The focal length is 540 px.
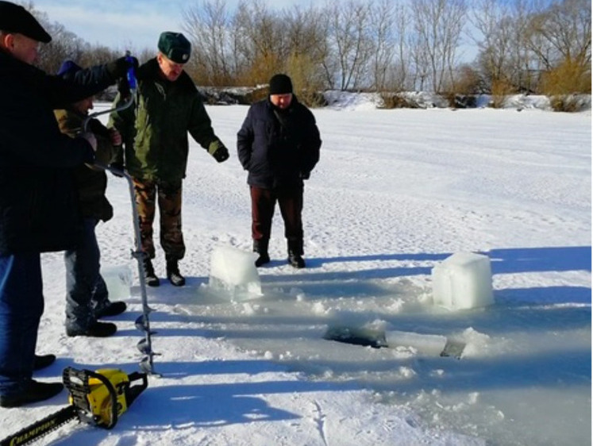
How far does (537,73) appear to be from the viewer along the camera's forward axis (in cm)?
3903

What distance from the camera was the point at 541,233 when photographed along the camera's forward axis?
5.98m

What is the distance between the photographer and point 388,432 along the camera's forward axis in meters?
2.58

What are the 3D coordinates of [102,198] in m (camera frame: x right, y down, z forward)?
(-1.24, -0.16, 3.49)

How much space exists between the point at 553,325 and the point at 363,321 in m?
1.31

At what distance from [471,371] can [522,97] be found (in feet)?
102

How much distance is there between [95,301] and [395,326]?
208 centimetres

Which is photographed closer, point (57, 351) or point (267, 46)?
point (57, 351)

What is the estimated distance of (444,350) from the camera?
3.45 metres

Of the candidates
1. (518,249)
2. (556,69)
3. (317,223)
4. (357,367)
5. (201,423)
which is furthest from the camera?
(556,69)

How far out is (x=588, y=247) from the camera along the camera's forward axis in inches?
214

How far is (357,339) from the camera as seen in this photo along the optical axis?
3654mm

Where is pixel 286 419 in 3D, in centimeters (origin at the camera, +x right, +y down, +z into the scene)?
(-5, 96, 267)

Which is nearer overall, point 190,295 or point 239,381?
point 239,381

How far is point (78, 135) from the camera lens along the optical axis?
2.94m

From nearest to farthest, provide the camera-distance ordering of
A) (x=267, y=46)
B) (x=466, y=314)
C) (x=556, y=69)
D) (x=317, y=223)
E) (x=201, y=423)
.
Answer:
(x=201, y=423) < (x=466, y=314) < (x=317, y=223) < (x=556, y=69) < (x=267, y=46)

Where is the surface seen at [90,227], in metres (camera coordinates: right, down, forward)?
(-1.30, 0.03, 3.42)

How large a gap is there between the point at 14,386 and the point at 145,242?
1.85m

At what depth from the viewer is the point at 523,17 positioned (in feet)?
132

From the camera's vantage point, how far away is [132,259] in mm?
5066

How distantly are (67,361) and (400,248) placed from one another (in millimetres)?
3343

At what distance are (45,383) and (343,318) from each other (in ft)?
6.46

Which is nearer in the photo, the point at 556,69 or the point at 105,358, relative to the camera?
the point at 105,358
